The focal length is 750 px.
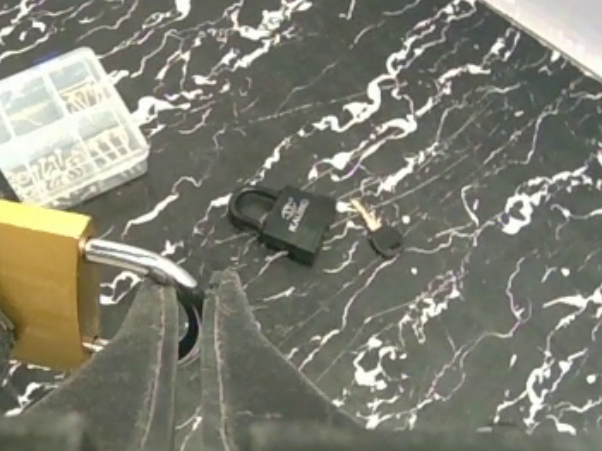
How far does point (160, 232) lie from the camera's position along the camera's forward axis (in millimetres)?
637

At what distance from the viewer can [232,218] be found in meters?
0.648

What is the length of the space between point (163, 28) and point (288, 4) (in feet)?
0.440

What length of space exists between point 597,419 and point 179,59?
48.0 centimetres

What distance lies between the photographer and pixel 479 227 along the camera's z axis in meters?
0.670

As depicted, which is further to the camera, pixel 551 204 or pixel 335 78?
pixel 335 78

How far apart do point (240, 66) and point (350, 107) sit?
4.55 inches

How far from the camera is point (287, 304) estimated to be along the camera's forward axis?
61.8cm

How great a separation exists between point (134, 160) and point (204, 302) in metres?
0.524

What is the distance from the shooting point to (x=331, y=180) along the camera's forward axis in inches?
26.65

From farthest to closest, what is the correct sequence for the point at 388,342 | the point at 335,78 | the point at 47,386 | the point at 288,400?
the point at 335,78 > the point at 388,342 > the point at 47,386 > the point at 288,400

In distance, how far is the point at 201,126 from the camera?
692mm

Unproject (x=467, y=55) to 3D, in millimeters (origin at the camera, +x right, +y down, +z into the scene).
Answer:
(162, -170, 760)

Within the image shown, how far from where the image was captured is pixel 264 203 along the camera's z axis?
2.145ft

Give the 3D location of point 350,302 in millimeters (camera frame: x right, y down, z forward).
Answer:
(38, 62, 625)

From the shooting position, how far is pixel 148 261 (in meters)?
0.143

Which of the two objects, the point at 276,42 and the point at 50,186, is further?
the point at 276,42

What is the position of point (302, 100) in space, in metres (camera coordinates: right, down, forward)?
(-0.001, -0.121, 0.717)

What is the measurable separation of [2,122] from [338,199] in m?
0.307

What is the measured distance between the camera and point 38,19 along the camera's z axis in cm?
73.7

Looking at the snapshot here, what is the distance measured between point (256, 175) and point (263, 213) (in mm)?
43

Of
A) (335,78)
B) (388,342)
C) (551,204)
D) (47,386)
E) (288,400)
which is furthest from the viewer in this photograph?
(335,78)
